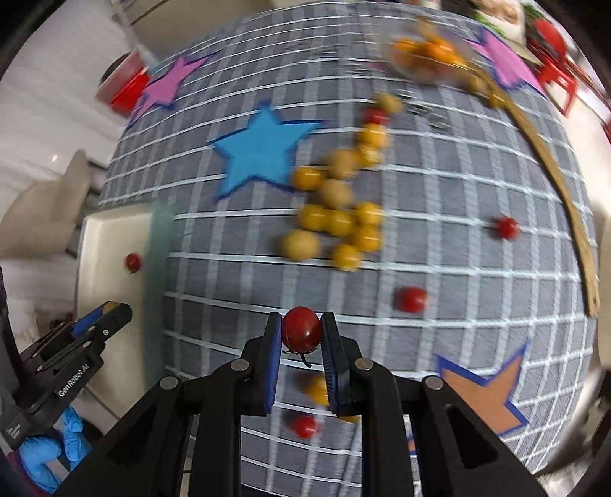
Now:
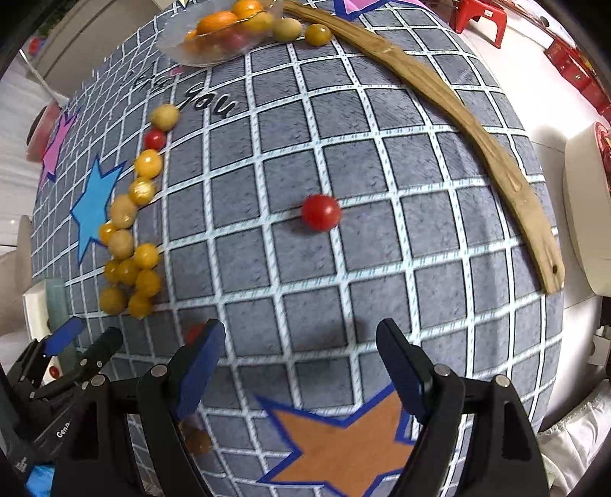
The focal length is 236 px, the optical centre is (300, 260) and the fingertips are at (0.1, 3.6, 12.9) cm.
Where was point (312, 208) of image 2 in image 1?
[509, 224]
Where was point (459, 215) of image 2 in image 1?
[559, 253]
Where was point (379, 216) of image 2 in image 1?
[528, 242]
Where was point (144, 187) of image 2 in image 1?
[375, 153]
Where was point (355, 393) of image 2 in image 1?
[496, 357]
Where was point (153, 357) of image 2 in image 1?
[338, 313]
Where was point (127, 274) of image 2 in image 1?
[343, 223]
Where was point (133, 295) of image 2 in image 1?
[342, 248]
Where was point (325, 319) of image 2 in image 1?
[497, 298]
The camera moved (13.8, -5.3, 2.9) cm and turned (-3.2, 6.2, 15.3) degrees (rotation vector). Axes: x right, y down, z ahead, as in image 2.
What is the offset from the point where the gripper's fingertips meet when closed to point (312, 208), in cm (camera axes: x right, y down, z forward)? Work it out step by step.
Same point in image 1: (509, 224)
Lens distortion: too large to triangulate
Depth by eye: about 12.2 cm
Right of the camera = (x - centre x) * depth / focal length = (312 - 300) * 12.2 / 236 = 0.6 cm
Down from the camera = (y - centre y) * depth / focal length = (208 - 260) * 12.2 / 236 = -2.7 cm
From the fingertips = (right, down, depth) - fingertips = (0.6, -2.7, 12.2) - (0.1, 3.6, 12.9) = (0.5, -6.3, -0.7) cm
Would the fingertips close on that exact spot? no
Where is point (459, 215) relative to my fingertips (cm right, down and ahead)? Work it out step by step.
Same point in image 1: (559, 253)
Lens distortion: too large to triangulate
Depth by eye: about 12.1 cm
Right of the camera: about 10.0 cm
Down from the camera: about -2.8 cm
From the fingertips = (right, down, depth) - fingertips = (10.0, -2.8, 12.1) - (0.1, 3.6, 12.9) = (9.9, -6.4, -0.8) cm
Would the fingertips close on that exact spot? no
